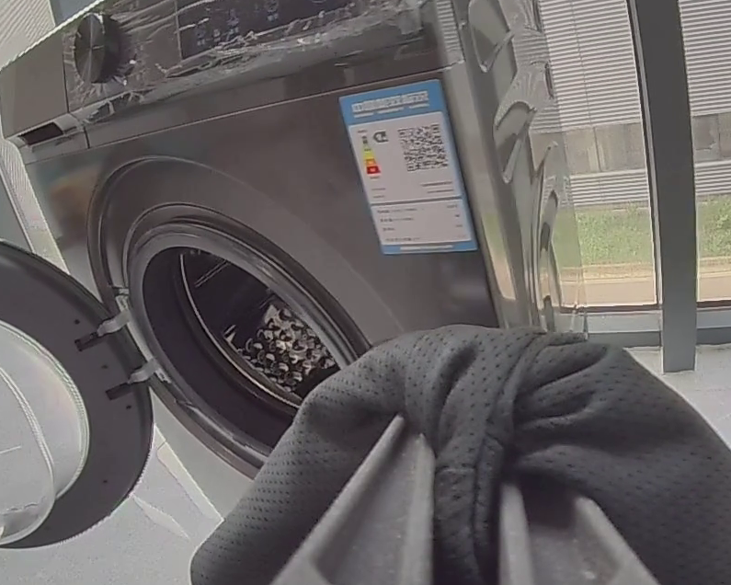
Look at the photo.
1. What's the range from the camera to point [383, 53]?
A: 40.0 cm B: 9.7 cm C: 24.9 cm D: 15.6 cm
C: 24.9 cm
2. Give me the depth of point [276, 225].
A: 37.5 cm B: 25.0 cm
A: 37.5 cm
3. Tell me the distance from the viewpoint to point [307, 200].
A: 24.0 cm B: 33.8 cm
B: 33.8 cm
